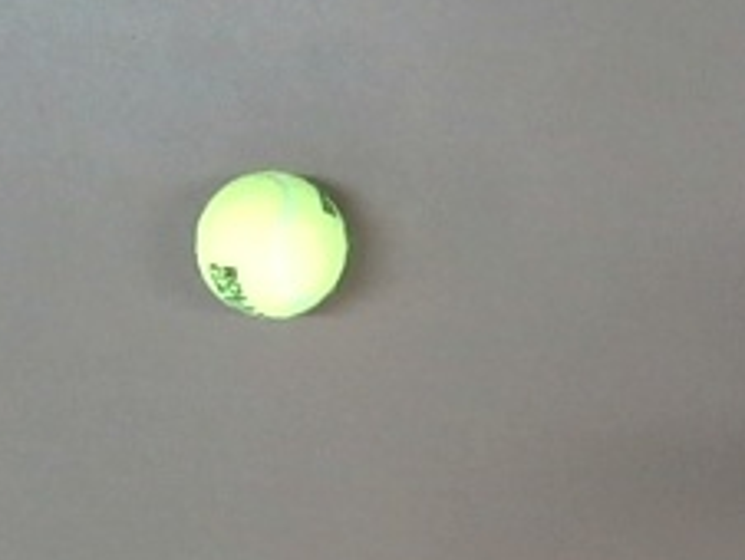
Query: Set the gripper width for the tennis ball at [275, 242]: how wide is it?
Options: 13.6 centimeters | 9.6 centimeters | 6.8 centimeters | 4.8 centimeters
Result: 6.8 centimeters
